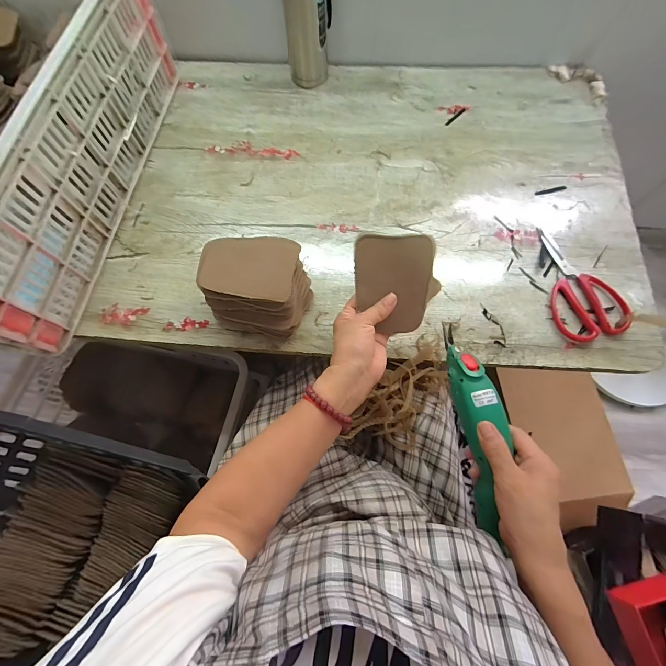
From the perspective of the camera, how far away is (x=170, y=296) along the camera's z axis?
0.502 m

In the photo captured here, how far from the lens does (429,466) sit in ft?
1.444

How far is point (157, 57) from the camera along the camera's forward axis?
1.959ft

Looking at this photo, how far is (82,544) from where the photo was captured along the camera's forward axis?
533 millimetres

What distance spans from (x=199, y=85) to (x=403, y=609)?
0.878 metres

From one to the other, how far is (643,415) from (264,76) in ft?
4.373

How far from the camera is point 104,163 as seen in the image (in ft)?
1.667

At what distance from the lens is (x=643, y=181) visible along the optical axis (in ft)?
3.105

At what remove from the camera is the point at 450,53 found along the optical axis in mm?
692

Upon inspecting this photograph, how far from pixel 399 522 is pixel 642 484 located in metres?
1.019

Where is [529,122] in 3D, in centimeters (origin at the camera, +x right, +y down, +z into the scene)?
(35.9, -38.4, 61.3)

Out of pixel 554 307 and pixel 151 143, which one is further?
pixel 151 143

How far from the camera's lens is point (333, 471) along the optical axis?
0.447 meters

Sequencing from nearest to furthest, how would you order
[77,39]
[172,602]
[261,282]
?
[172,602] → [261,282] → [77,39]

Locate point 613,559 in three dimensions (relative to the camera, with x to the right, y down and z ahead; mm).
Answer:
(596, 482, 690)

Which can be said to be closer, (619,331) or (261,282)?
(261,282)

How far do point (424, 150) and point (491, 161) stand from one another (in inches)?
4.68

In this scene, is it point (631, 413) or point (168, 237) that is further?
point (631, 413)

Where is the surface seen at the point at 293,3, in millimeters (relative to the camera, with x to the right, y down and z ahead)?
(-66, -539, 548)

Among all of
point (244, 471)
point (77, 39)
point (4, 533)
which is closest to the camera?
point (244, 471)

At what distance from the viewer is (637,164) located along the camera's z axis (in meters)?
0.945

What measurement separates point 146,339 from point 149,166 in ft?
1.097

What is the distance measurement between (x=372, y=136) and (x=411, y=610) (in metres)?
0.683
